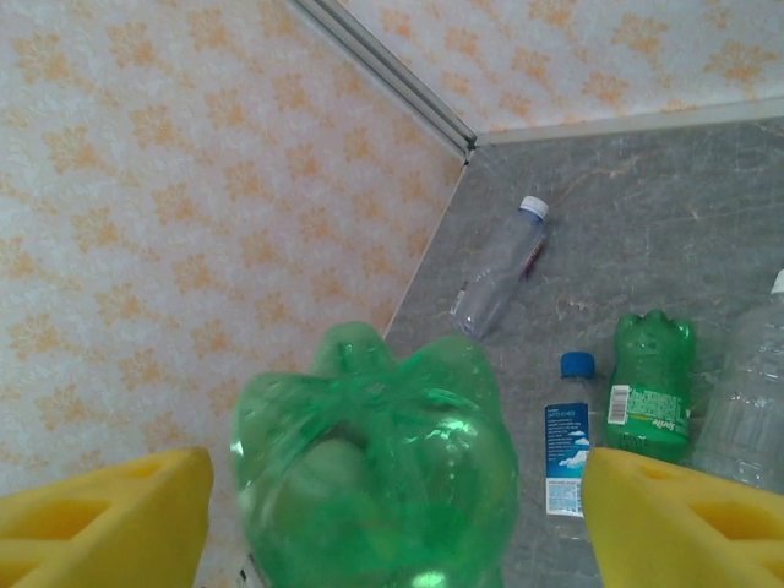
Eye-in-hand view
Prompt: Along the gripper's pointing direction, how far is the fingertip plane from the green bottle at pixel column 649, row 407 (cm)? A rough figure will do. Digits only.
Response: 22

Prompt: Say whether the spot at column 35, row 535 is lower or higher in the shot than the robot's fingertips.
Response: lower

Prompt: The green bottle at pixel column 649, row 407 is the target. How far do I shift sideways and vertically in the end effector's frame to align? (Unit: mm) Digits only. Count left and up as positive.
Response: (-192, -166)

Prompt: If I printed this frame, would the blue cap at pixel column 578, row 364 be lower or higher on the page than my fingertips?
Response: higher

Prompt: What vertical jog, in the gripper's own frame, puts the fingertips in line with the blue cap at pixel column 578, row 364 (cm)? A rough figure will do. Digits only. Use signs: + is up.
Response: -18

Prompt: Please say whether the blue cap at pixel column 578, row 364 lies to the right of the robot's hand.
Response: yes

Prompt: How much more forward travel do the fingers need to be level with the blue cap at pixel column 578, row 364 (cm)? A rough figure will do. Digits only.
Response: 30

